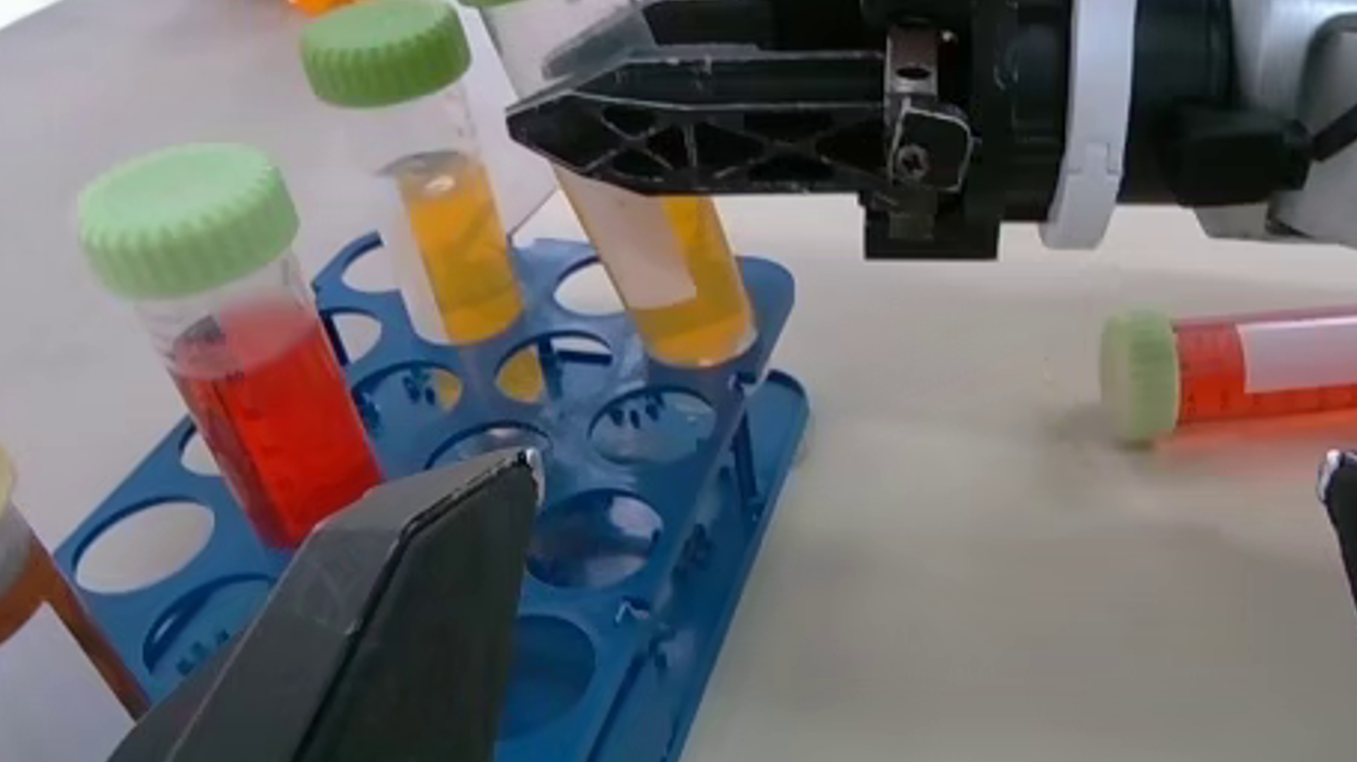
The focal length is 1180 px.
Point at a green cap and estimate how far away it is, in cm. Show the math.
Position in the image: (188, 218)
Endpoints: (87, 253), (285, 187)
Size in the image = √((285 − 87)² + (253 − 187)²) = 209 px
Real size ≈ 3.4 cm
Depth = focal length × real size / size in the image = 1180 × 3.4 / 209 = 19.2 cm
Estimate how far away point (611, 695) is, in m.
0.21
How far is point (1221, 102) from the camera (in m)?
0.22
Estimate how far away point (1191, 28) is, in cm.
22.0
